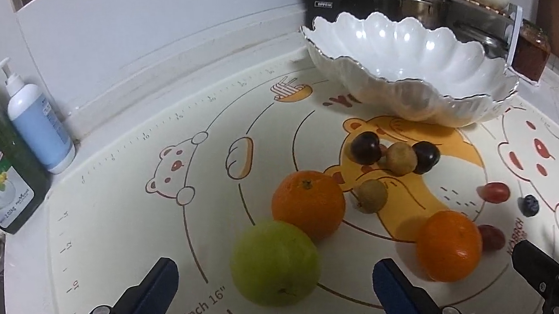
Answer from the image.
How wide do my fingers need to spread to hold the green apple? In cm, please. Number only.
4.5

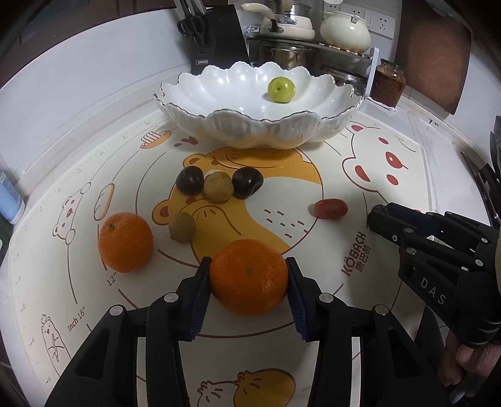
How wide do my fingers need to spread to hold the shiny dark purple round fruit seen at column 247, row 180? In cm, please. Number only.
2.7

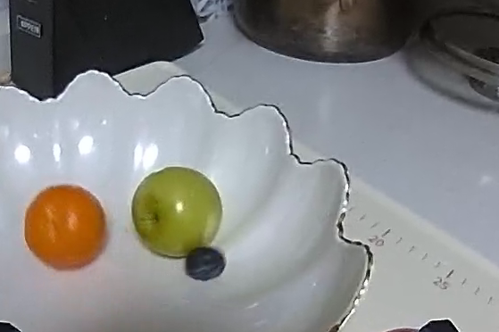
How wide do my fingers need to spread to hold the green fruit? In cm, please. Number only.
4.9

